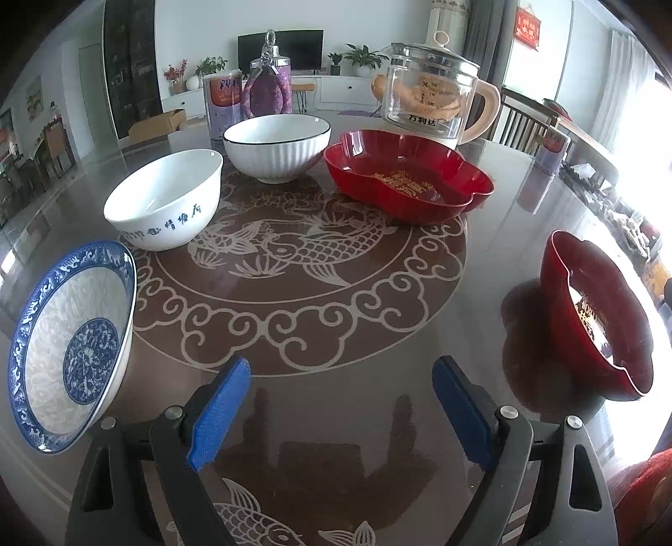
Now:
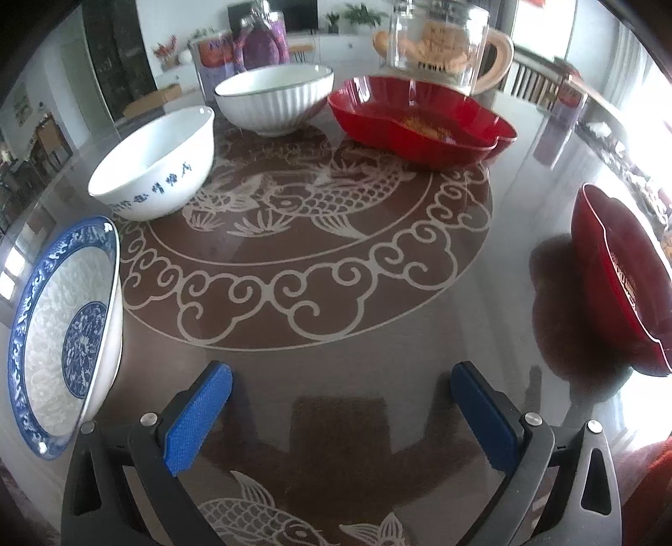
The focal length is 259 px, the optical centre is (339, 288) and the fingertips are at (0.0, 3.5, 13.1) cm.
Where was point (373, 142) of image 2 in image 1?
[361, 198]
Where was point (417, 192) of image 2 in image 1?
[398, 244]
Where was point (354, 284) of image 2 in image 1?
[337, 325]
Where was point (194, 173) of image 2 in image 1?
[202, 215]
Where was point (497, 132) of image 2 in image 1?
[476, 188]
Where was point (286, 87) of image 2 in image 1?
[288, 141]
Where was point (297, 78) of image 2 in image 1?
[298, 131]
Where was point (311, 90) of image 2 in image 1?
[309, 145]
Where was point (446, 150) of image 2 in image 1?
[425, 208]
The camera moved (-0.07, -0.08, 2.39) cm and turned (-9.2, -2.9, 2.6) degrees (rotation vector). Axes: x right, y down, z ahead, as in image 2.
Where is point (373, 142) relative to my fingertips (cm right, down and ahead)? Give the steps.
Same point in image 1: (361, 198)
Lens distortion: too large to triangulate
Depth by eye ≈ 18.5 cm
Right of the camera ≈ 2.7 cm
Down from the camera ≈ -11.8 cm
From the fingertips = (right, down, depth) − fingertips = (2.7, -11.8, 18.5) − (0.0, 3.5, 13.1) = (2.7, -15.3, 5.4) cm
Would closing now pinch that exact spot? no
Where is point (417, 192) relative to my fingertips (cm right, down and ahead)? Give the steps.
Same point in image 1: (398, 244)
Lens distortion: small
Without the rotation = (398, 244) rotated by (9.2, 2.9, -2.6) degrees = (412, 196)
Disparity in x = 412 − 417 = -5 px, too small to triangulate
Depth by eye ≈ 17.4 cm
Right of the camera ≈ 5.7 cm
Down from the camera ≈ -7.0 cm
From the fingertips = (right, down, depth) − fingertips = (5.7, -7.0, 17.4) − (0.0, 3.5, 13.1) = (5.7, -10.5, 4.3) cm
Would closing now pinch that exact spot? no
